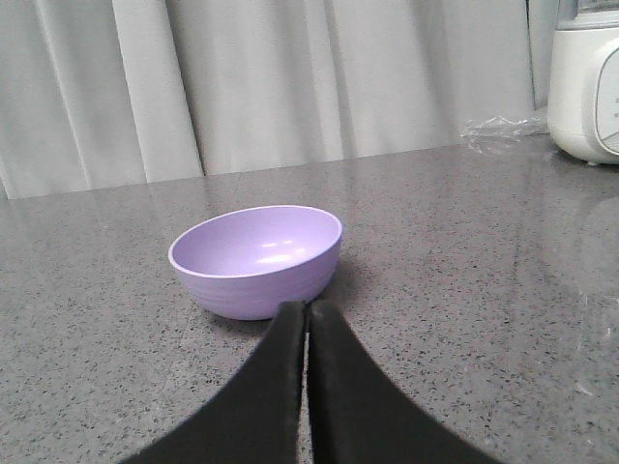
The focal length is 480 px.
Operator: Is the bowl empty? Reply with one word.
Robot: Yes
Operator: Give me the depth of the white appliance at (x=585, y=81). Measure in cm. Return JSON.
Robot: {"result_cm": 56.1}
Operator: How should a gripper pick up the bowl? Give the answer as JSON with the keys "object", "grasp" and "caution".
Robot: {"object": "purple bowl", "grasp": "pinch the rim with one finger inside and one outside", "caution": "grip gently and lift straight up so it does not tip"}
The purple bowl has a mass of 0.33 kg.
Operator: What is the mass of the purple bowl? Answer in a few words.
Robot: 0.33 kg
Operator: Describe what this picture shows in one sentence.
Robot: An empty light purple bowl sits on a speckled grey-brown countertop, with a pale curtain behind it and part of a white object at the right edge.
